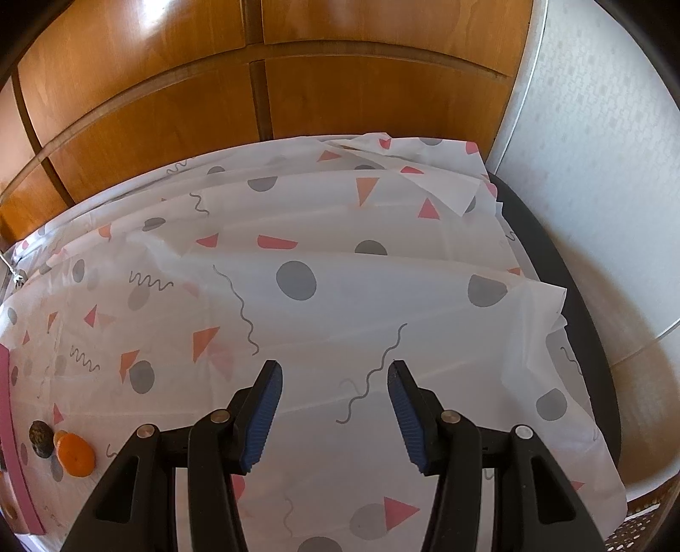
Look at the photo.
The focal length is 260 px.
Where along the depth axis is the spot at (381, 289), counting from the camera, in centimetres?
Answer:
17.9
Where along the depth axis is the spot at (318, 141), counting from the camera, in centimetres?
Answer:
30.4
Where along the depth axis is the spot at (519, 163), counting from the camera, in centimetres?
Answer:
31.9
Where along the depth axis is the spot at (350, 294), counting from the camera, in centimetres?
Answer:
18.4
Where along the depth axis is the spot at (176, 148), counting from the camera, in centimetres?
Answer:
27.7
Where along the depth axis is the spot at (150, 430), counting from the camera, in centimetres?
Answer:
6.2
